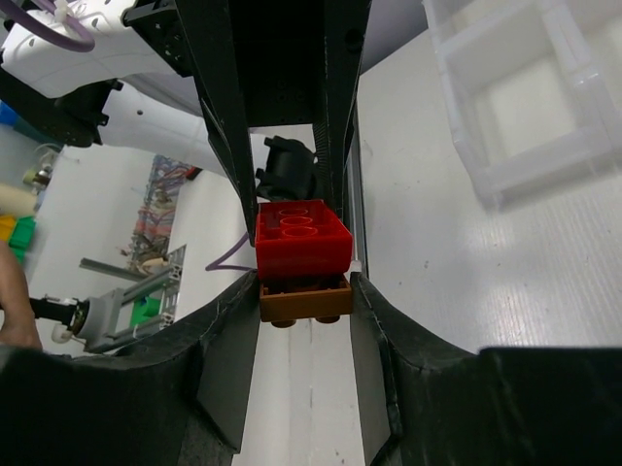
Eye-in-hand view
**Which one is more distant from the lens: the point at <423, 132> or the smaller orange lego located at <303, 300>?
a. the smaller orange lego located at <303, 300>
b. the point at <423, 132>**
b

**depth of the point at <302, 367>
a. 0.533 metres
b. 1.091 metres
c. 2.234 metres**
a

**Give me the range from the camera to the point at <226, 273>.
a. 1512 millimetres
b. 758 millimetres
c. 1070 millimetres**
b

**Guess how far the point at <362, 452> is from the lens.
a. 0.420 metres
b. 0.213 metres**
a

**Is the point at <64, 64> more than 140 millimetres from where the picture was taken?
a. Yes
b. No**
a

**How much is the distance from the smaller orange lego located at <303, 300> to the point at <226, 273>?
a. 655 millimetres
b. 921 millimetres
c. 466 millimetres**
a

